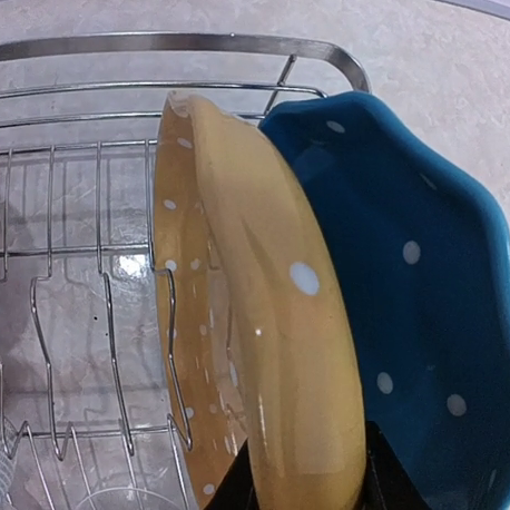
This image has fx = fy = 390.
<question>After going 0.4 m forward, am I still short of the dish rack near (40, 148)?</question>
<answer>no</answer>
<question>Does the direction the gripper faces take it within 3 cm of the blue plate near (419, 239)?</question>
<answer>no</answer>
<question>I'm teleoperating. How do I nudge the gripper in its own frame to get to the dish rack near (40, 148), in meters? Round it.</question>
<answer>left: 0.18, up: 0.05 and forward: 0.16</answer>
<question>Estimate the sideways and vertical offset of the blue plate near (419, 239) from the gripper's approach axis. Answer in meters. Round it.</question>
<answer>right: 0.03 and up: 0.04</answer>
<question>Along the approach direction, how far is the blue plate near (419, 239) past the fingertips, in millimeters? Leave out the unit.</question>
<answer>34</answer>
